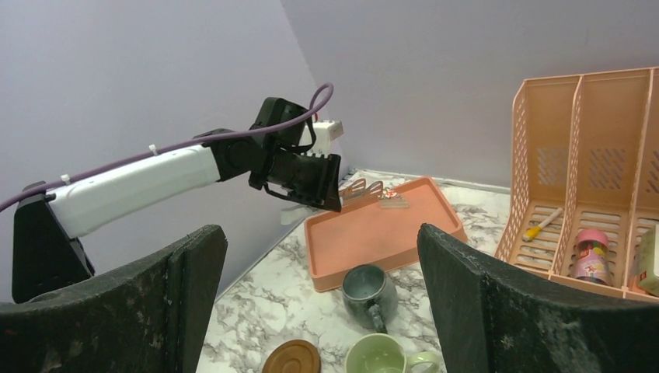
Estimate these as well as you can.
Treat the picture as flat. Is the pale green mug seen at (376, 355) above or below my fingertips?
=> Below
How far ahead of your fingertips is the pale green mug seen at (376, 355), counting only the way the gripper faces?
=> ~5.0 centimeters
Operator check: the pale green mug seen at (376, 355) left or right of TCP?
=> Right
